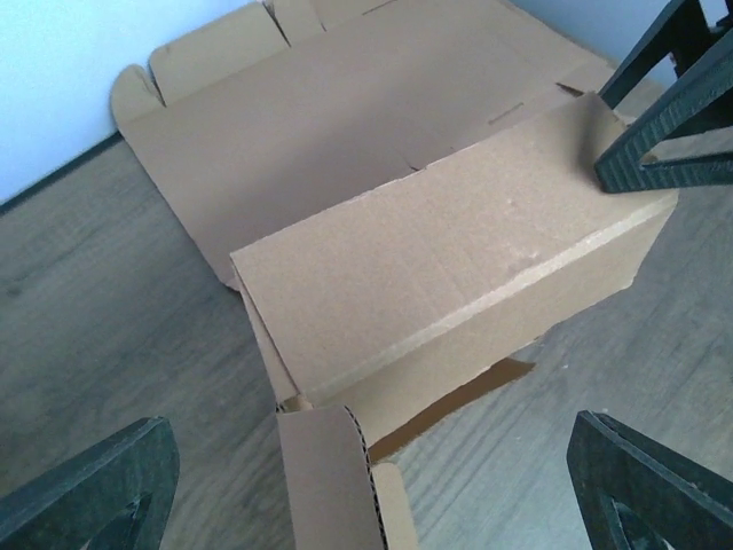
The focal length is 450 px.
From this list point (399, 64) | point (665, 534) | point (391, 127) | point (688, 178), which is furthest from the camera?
point (399, 64)

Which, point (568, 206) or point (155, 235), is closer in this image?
point (568, 206)

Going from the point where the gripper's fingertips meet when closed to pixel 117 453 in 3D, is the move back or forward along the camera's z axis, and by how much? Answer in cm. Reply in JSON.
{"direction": "back", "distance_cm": 2.1}

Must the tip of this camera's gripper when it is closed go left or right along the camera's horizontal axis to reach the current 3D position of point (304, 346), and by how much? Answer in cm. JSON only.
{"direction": "left", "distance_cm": 2.3}

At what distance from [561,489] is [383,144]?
0.394 m

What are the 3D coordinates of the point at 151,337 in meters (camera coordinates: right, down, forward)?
(-0.207, 0.055, 0.420)

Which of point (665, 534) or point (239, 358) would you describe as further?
point (239, 358)

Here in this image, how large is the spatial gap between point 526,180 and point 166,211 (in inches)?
16.18

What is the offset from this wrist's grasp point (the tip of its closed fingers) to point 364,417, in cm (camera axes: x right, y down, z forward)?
(-0.3, 2.0, 8.1)

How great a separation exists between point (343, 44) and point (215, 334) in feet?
1.386

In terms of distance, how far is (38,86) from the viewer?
45.7cm

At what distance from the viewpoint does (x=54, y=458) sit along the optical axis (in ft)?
1.217

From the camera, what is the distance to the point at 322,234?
0.170m

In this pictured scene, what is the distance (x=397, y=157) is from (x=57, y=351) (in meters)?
0.396

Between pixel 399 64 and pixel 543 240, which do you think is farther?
pixel 399 64

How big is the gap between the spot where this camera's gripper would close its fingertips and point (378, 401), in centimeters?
7.8

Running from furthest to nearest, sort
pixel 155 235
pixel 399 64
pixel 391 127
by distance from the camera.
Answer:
pixel 399 64
pixel 391 127
pixel 155 235

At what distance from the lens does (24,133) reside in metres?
0.475

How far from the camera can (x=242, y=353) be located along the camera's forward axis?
0.416m

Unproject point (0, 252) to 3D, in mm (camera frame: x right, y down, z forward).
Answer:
(-380, -27, 455)

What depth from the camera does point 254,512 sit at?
0.358 metres

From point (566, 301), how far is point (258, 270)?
13.9 cm

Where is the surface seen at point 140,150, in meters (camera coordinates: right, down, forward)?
(-0.265, -0.147, 0.512)

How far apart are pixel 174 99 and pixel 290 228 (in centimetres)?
47.4

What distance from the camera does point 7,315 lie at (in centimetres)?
42.5

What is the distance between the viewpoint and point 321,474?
4.78 inches

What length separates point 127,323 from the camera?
0.425 m
